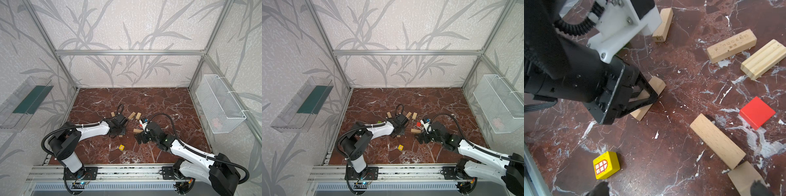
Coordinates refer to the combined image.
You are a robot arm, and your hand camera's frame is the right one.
how far is the red cube at (757,112) from the yellow cube at (606,165) in real life
Answer in millimetres.

about 223 mm

Give the depth of the yellow cube at (606,165) relative to the camera. Answer in millimetres.

about 223 mm

Which is closer: the pale bar at (716,142), the pale wedge-like block at (742,178)?

the pale wedge-like block

What is the depth value of the red cube at (757,112) in millimetres?

about 166 mm

Give me the range from the camera to the spot at pixel (699,181). Answer in millimetres.

about 176 mm

What is the depth value of the spot at pixel (592,186) in millimetres?

about 240 mm

